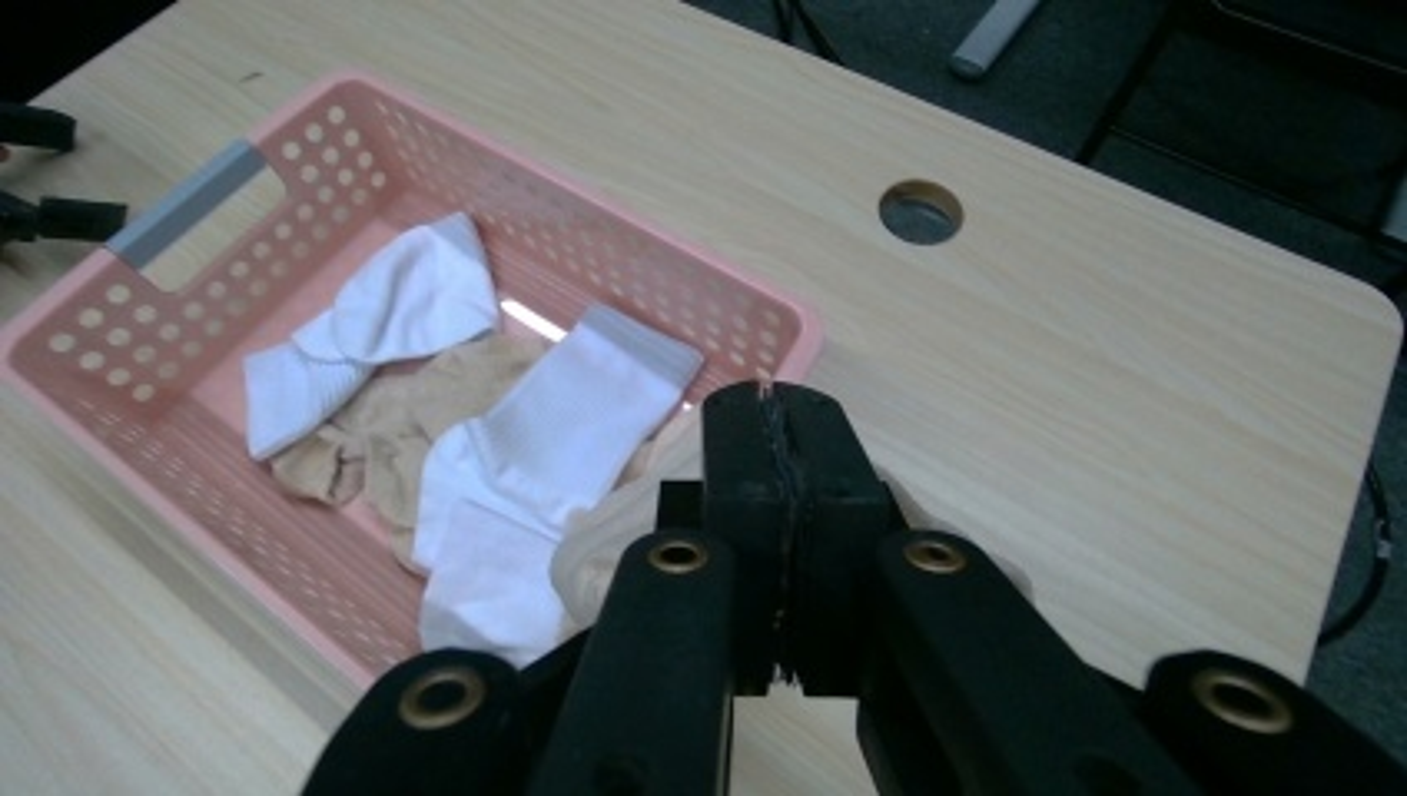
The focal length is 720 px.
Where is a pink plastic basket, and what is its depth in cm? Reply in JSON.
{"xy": [124, 353], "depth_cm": 34.1}
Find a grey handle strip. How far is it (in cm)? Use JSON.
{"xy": [194, 200], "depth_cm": 33.6}
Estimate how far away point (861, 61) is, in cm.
135.6
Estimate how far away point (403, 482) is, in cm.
33.9
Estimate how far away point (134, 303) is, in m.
0.33
